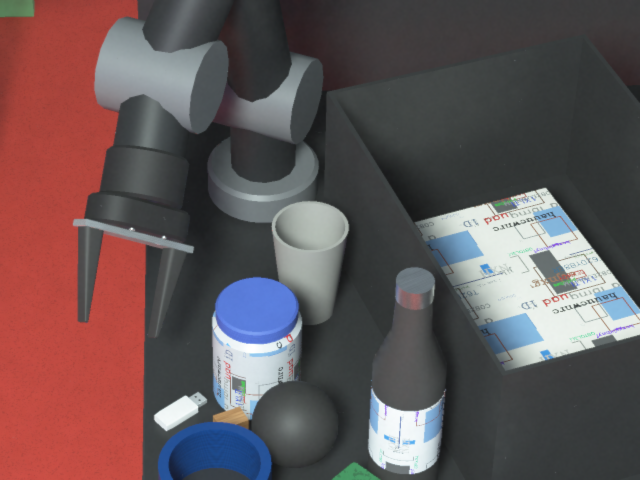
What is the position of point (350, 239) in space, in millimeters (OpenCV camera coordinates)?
(28, 0, 1935)

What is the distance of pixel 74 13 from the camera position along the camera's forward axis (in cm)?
383.3

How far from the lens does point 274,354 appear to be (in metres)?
1.77

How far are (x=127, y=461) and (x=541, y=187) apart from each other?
1.15m

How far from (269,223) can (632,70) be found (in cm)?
50.6

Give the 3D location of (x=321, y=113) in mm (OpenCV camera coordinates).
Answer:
(2, -129, 2147)

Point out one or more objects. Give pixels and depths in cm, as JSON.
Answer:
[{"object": "bottle", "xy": [408, 387], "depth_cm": 166.6}, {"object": "ball", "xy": [295, 423], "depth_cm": 174.0}]

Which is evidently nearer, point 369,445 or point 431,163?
point 369,445

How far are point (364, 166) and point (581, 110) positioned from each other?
0.27 m

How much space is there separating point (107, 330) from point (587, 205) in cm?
133.1

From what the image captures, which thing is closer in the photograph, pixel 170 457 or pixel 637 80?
pixel 170 457

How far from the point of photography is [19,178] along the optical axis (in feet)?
11.44

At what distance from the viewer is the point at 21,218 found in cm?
341.4

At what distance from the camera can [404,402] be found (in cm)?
167.6

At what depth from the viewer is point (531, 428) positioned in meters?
1.70

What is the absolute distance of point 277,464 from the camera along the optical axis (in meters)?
1.79

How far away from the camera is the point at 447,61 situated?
7.458 feet

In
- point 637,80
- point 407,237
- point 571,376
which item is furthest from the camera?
point 637,80
